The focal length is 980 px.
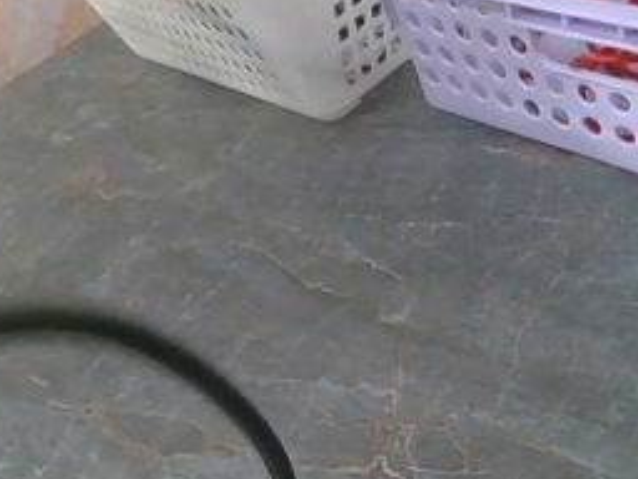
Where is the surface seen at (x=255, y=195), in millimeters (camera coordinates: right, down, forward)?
(-30, -20, 458)

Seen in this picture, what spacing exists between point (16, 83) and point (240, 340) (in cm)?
34.4

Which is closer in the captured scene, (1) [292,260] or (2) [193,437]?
(2) [193,437]

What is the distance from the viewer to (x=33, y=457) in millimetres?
371

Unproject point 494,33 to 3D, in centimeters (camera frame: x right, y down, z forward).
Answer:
(6.8, -8.0, 38.7)

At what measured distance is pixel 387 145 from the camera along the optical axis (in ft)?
1.490

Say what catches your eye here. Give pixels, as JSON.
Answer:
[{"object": "thin black cable", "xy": [83, 328]}]

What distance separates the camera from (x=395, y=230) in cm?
40.6

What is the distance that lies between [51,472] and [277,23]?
0.207 m

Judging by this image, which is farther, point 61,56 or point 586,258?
point 61,56

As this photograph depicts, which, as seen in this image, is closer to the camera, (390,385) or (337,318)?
(390,385)

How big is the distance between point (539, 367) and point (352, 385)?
66 mm

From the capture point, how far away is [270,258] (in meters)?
0.420

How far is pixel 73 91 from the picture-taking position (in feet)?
2.001

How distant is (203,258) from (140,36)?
181mm

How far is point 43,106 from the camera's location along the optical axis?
23.93 inches

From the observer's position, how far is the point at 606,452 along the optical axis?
295mm

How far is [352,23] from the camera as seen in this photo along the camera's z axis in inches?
17.33
